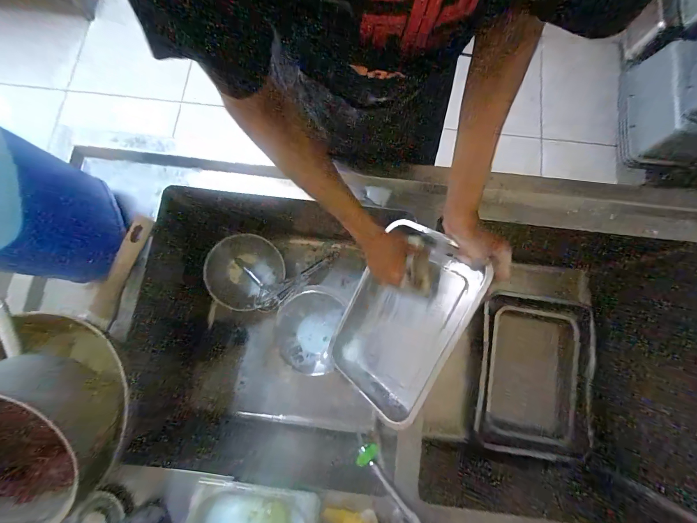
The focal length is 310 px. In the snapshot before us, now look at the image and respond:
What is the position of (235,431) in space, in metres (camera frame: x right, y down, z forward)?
(-0.281, 0.423, 0.778)

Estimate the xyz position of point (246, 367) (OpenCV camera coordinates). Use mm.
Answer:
(-274, 286, 845)

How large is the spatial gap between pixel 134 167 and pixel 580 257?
1.09m

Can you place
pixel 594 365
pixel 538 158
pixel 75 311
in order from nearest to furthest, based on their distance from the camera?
pixel 75 311 < pixel 594 365 < pixel 538 158

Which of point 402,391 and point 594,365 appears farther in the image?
point 594,365

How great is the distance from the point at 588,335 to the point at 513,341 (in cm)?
18.5

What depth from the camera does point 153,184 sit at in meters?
0.62

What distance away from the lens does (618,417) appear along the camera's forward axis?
70.4cm

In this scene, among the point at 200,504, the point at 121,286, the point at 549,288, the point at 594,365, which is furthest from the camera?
the point at 549,288

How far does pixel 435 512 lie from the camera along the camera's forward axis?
72.6 cm

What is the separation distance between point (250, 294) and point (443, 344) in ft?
1.86

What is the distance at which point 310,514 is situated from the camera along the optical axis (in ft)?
1.41

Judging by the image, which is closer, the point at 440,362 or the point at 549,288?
the point at 440,362

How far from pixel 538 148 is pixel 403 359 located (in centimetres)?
149.5

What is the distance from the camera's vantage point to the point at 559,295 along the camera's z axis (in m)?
0.87

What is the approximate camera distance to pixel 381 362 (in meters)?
0.58

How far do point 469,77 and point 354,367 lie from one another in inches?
19.83

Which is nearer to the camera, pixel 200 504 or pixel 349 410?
pixel 200 504

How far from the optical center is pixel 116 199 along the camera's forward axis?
619 mm

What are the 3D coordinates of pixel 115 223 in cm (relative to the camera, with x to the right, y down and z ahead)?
(-45.6, -7.4, 61.3)

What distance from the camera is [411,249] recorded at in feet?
1.87

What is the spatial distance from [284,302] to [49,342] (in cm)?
43.9

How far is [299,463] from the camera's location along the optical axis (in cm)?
76.4
